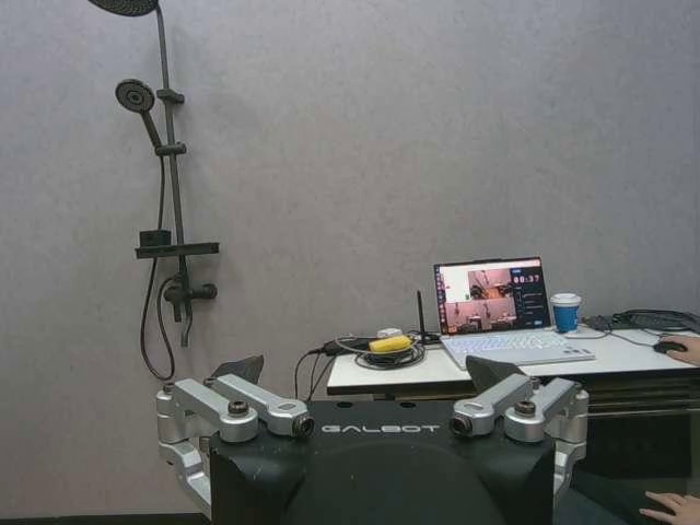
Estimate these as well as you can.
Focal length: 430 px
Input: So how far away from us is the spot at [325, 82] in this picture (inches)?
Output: ~59.2 in.
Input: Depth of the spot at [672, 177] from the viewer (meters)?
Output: ~1.432 m.
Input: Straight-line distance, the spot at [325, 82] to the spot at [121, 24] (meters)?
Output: ~0.782 m.
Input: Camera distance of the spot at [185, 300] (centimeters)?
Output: ~153.0 cm.
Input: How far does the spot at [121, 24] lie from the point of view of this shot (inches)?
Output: ~60.8 in.
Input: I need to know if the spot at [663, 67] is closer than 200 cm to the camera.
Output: Yes.
